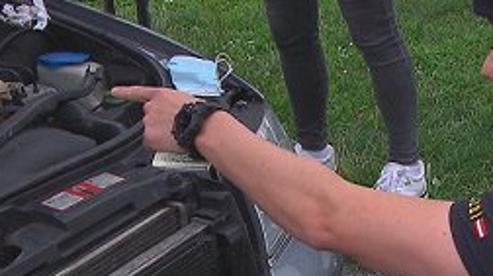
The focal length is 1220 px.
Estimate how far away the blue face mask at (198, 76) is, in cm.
282.3
